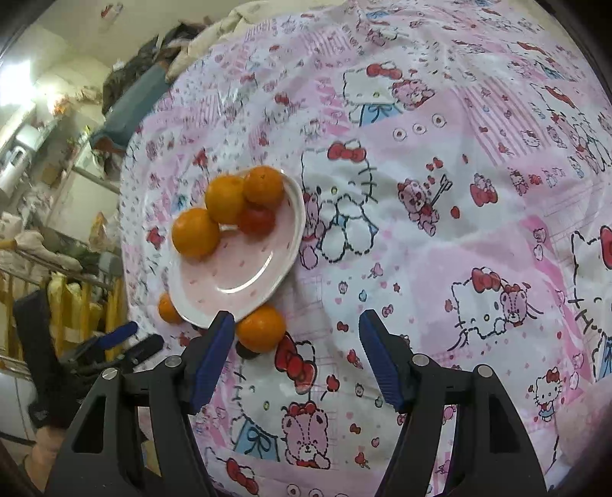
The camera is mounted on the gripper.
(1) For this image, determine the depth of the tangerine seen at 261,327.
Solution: ~0.188 m
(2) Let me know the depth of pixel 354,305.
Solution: ~0.172 m
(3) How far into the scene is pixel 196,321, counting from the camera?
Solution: ~0.219 m
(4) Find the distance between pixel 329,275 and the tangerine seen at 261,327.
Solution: ~0.072 m
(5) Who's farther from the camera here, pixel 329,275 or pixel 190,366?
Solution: pixel 329,275
